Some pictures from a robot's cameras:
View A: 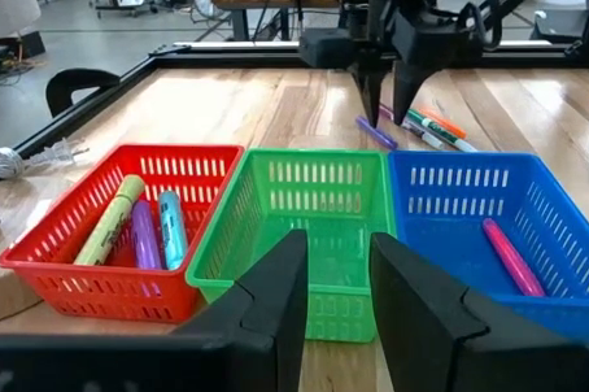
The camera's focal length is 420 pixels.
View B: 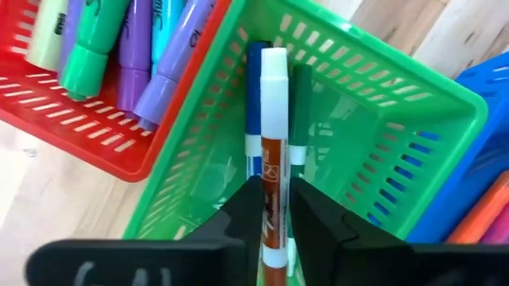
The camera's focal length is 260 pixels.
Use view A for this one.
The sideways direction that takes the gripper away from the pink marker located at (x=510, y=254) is left.
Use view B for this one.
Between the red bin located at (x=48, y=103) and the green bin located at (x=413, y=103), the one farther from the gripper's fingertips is the red bin.
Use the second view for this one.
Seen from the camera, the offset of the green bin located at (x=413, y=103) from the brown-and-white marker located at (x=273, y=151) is 70 millimeters right, 23 millimeters up and 30 millimeters forward.
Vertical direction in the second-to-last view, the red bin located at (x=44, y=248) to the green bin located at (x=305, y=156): up.
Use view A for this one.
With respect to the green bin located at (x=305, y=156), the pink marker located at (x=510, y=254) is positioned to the right in the frame.
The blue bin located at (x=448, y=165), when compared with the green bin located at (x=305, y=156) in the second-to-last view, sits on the right.
